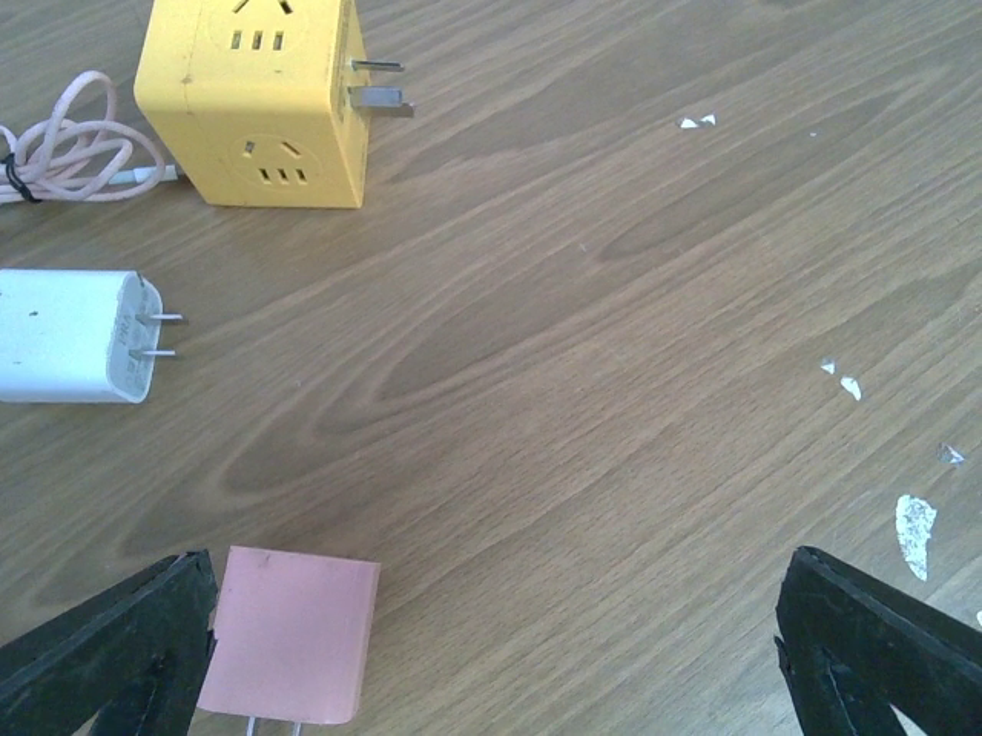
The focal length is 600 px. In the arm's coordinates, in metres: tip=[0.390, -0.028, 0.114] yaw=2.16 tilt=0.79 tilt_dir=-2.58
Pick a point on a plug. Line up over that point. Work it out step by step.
Plug: pixel (80, 330)
Where the gripper would land: (484, 590)
Offset right in the picture ≈ -0.126 m
Offset up in the picture ≈ 0.077 m
Picture right, in the arm's axes = (cos(yaw), sin(yaw)) = (cos(2.16), sin(2.16)) = (-0.556, 0.831)
Picture up, in the arm's axes = (-sin(yaw), cos(yaw)) = (-0.831, -0.556)
Move = offset right · picture right + offset up · picture up = -0.126 · (-0.556, 0.831) + 0.077 · (-0.831, -0.556) = (0.006, -0.148) m
Target = tip + move = (0.390, -0.028) + (0.006, -0.148) = (0.396, -0.176) m
Distance to move = √(0.006² + (-0.148)²) = 0.148 m
Already lined up (within 0.02 m)? 0.148 ≥ 0.02, so no
